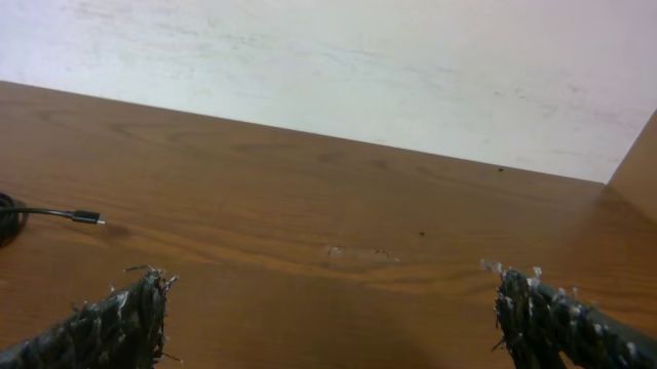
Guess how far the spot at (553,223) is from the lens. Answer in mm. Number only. 476
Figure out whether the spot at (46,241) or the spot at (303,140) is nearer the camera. spot at (46,241)
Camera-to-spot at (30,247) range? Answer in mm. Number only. 295
